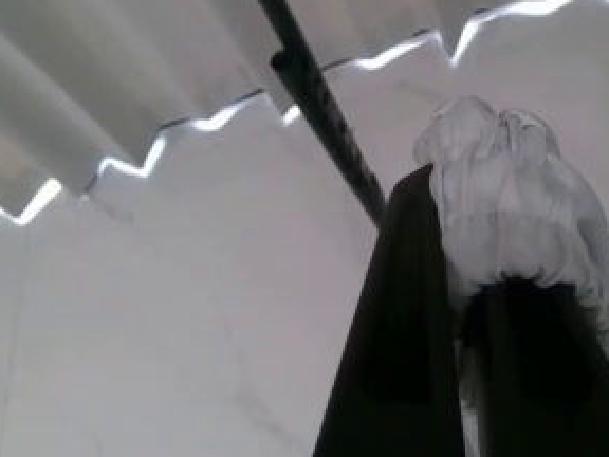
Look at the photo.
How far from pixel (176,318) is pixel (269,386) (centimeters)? It comes to 28.1 cm.
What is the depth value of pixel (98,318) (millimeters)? 1565 mm from the camera.
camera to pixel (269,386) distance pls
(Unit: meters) It's about 1.321 m away.
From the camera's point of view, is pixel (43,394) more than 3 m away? No
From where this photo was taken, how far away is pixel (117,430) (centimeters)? Around 140.5 cm.
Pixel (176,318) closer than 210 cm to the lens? Yes
